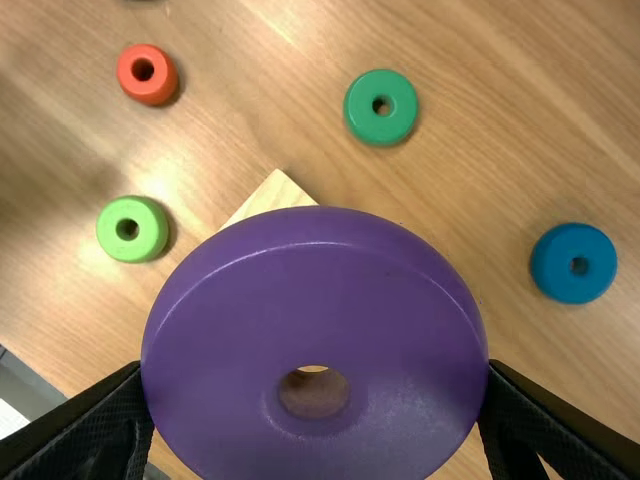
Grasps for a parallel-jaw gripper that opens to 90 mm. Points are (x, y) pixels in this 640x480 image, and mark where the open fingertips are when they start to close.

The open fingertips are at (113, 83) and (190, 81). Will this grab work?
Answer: Yes

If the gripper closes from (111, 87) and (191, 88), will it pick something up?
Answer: Yes

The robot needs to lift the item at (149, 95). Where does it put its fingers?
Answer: [[124, 109], [178, 47]]

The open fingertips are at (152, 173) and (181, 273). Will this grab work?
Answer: No

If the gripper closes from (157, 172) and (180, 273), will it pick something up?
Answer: No

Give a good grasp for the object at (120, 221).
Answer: [[131, 183], [144, 274]]

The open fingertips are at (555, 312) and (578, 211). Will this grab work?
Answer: Yes

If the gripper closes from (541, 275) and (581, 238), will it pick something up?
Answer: No

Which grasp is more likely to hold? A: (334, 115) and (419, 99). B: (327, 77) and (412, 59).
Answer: A

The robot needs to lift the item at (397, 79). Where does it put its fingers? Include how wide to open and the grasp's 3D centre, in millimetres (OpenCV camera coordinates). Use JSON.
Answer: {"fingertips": [[338, 79], [415, 143]], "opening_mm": 80, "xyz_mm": [51, -104, 310]}

